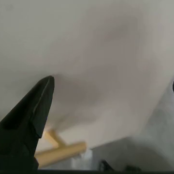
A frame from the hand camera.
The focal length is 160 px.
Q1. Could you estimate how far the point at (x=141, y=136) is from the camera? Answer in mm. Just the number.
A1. 625

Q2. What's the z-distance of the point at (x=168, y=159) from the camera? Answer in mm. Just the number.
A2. 561

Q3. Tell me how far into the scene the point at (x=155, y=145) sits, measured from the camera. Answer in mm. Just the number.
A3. 592

